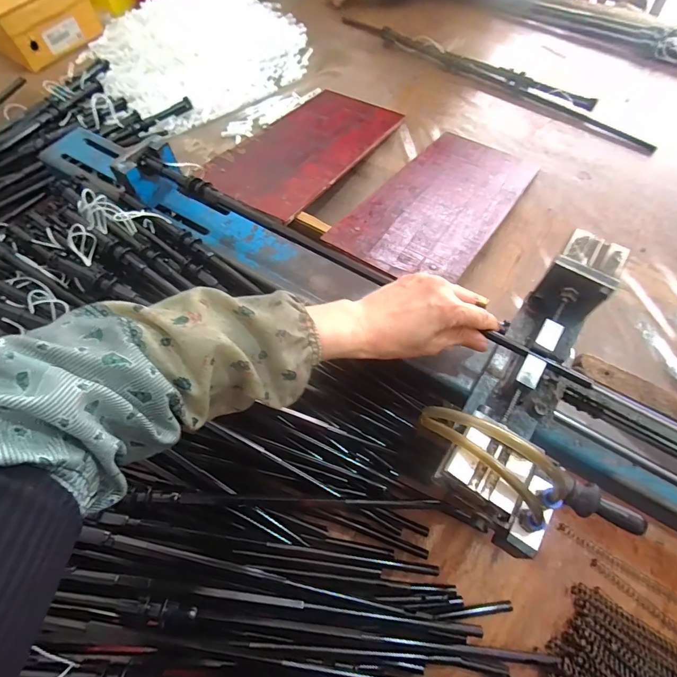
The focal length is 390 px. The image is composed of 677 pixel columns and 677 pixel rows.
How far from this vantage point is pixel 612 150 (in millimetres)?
668

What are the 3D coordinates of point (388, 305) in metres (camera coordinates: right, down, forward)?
(0.041, -0.027, 0.322)

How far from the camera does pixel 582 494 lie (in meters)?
0.310

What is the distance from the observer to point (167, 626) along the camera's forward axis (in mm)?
323

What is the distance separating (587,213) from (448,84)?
14.98 inches

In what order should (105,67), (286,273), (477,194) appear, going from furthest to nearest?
(105,67), (477,194), (286,273)

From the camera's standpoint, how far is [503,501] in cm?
26.7

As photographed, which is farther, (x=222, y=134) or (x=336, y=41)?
(x=336, y=41)

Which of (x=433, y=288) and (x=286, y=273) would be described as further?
(x=286, y=273)

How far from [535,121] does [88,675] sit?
0.936 metres

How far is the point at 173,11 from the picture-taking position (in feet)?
2.749

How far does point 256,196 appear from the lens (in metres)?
0.528

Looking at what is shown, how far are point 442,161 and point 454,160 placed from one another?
0.021 metres

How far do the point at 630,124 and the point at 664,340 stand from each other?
424mm

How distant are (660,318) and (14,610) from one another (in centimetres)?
67.2

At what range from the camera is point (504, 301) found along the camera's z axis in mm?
515

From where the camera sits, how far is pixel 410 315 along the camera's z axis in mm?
315

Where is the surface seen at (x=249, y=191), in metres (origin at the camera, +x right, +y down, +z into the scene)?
(-0.122, -0.201, 0.535)

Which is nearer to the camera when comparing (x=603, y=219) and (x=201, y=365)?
(x=201, y=365)

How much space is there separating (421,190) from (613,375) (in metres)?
0.348

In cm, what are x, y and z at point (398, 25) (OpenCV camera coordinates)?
(12.8, -67.2, 84.3)

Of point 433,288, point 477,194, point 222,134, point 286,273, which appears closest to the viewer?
point 433,288

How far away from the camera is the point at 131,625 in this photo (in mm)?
316
